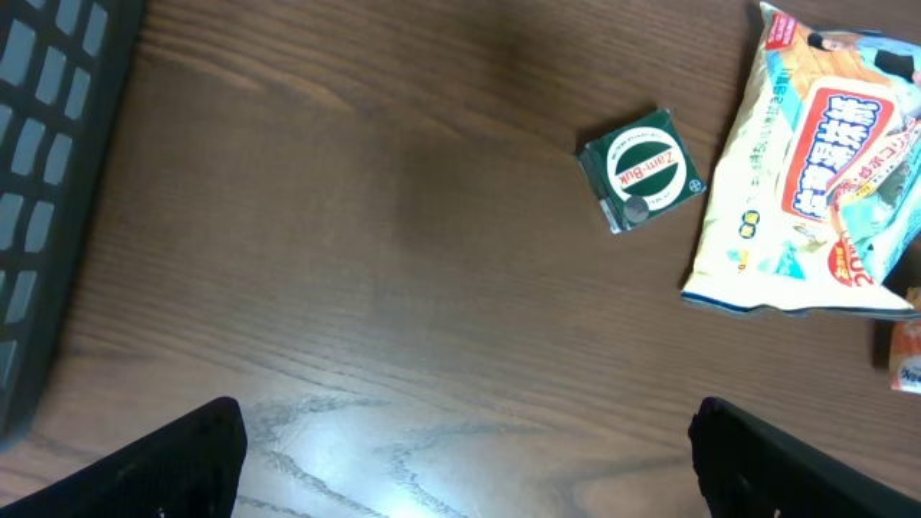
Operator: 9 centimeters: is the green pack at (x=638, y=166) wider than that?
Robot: No.
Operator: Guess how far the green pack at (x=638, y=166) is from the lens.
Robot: 30.4 centimeters.
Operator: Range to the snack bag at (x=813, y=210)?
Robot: 29.5 centimeters.
